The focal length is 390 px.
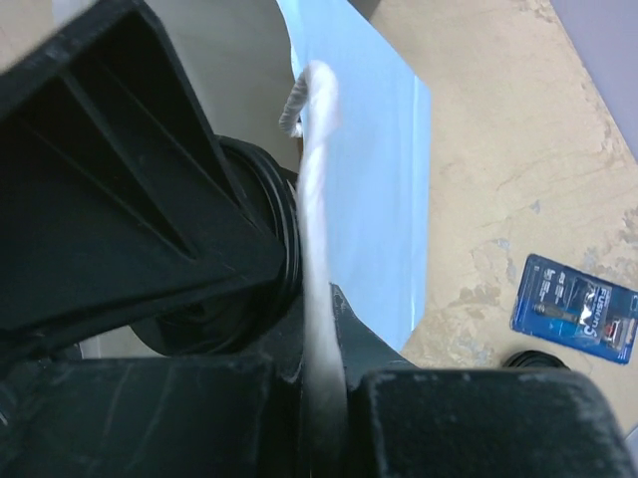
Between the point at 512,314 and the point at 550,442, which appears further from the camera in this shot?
the point at 512,314

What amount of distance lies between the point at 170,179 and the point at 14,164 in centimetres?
3.1

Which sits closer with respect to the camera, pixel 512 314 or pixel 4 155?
pixel 4 155

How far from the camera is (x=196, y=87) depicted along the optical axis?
16.47 inches

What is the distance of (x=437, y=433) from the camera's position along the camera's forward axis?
30mm

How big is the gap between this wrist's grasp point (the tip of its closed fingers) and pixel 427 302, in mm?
354

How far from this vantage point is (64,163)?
7.1 cm

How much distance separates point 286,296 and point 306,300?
19mm

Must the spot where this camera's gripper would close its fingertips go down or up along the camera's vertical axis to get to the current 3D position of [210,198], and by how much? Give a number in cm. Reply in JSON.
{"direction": "up", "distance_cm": 3.0}

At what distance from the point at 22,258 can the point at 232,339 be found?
8.4 cm

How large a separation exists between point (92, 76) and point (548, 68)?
0.603m

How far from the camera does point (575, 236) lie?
527 millimetres

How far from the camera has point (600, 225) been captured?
53.7 centimetres

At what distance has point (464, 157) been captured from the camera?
49.4 cm

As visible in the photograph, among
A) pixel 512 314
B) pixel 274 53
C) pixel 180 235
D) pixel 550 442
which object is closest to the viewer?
pixel 550 442

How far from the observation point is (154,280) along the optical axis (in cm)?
8.3

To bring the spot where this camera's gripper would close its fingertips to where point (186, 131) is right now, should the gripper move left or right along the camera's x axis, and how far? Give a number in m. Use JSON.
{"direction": "left", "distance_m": 0.031}

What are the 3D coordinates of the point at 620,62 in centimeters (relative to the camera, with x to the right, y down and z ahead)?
(38.0, -23.7, 50.2)

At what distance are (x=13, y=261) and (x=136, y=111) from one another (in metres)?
0.040

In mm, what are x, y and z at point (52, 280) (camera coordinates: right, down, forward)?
(-47, 6, 66)

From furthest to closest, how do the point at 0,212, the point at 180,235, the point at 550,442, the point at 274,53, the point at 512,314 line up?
the point at 512,314 > the point at 274,53 > the point at 180,235 > the point at 0,212 > the point at 550,442

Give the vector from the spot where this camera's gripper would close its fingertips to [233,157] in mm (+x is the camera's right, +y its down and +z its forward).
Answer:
(-32, -49, -10)

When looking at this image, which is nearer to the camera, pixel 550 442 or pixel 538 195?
pixel 550 442

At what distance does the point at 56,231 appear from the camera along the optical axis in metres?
0.068

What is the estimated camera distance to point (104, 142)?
6.9 centimetres

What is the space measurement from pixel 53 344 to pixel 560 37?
66.5cm

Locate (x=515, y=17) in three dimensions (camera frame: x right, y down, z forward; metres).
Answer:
(0.251, -0.303, 0.515)
